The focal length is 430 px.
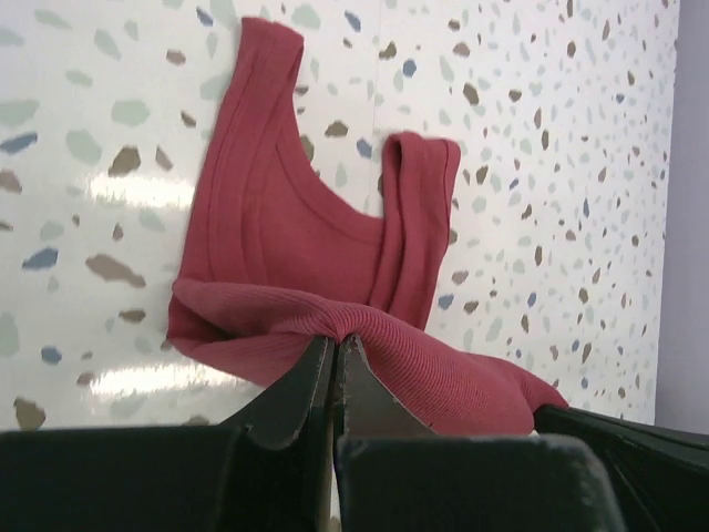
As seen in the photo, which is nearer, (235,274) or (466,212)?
(235,274)

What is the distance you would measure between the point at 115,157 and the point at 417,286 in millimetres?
220

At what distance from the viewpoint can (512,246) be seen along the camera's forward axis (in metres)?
0.42

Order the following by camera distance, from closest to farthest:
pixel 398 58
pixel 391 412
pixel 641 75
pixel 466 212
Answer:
pixel 391 412, pixel 398 58, pixel 466 212, pixel 641 75

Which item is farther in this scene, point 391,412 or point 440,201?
point 440,201

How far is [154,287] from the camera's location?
246 mm

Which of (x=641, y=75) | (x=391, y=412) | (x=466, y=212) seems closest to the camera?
(x=391, y=412)

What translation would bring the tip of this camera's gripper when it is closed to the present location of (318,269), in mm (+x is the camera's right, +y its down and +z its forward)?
(-22, -24, 153)

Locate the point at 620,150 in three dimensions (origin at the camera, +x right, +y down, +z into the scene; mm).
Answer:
(320, -147, 527)

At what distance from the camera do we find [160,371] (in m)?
0.25

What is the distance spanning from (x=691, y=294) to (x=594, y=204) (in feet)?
0.85

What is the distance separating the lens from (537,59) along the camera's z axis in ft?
1.41

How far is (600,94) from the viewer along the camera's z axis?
498mm

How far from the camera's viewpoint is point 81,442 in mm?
32

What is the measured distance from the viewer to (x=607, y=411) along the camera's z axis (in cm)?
53.1

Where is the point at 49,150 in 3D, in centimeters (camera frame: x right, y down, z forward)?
(-15.8, -6.0, 21.6)

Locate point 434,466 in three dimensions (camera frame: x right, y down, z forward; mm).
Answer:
(5, 14, 32)

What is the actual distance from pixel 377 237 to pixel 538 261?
0.21 meters

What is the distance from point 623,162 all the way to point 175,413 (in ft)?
1.84

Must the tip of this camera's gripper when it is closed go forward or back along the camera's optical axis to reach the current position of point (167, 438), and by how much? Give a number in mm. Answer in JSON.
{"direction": "back", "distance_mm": 115}

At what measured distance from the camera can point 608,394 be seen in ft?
1.75

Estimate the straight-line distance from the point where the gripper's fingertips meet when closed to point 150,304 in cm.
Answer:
14.8

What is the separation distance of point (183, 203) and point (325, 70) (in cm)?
13.6

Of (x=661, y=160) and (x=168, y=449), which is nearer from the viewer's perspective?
(x=168, y=449)

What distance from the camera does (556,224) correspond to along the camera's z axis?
0.46 meters

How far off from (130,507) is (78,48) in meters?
0.27

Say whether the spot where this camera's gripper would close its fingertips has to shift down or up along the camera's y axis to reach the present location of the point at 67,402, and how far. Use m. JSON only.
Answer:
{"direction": "down", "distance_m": 0.046}
